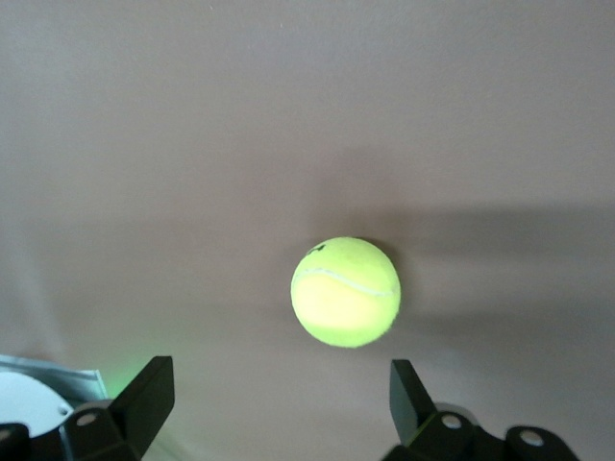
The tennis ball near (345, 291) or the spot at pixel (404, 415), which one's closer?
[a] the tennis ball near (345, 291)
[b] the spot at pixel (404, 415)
b
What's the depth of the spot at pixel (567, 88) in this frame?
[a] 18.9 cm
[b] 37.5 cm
a
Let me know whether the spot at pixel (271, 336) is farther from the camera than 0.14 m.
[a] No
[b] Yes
b
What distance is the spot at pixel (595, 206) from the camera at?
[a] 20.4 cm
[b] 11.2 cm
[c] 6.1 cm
a
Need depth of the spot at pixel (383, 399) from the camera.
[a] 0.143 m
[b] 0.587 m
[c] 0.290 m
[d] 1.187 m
c
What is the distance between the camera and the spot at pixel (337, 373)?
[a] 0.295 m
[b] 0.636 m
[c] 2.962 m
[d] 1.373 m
a
